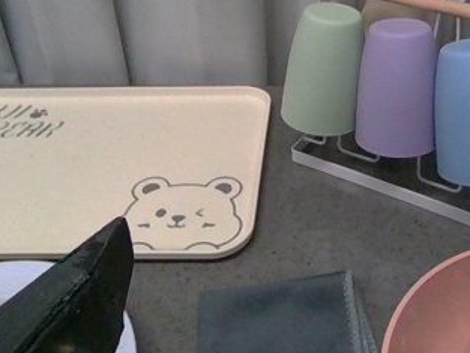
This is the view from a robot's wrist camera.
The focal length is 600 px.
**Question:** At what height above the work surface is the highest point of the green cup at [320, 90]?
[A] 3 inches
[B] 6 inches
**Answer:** [B]

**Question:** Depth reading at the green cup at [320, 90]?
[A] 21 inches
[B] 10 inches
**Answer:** [A]

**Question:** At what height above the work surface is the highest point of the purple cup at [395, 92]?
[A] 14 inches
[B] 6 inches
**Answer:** [B]

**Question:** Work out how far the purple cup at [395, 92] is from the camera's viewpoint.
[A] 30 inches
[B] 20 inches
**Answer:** [B]

